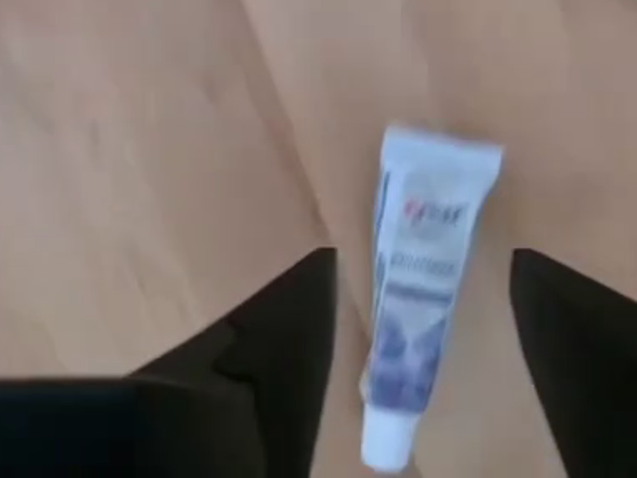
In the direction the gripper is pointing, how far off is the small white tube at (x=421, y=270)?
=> Approximately 4 cm
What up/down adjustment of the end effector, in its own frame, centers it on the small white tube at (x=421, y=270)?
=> Down by 2 cm
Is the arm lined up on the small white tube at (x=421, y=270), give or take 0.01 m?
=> Nope
